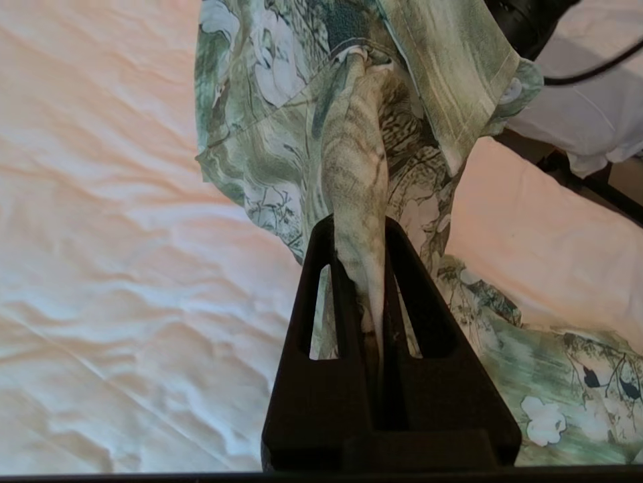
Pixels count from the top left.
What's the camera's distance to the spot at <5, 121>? 50.4 cm
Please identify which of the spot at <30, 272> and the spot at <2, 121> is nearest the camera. the spot at <30, 272>
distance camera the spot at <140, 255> 45.2 cm
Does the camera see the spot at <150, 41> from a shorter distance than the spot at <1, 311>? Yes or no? no
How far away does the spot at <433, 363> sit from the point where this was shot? 8.1 cm
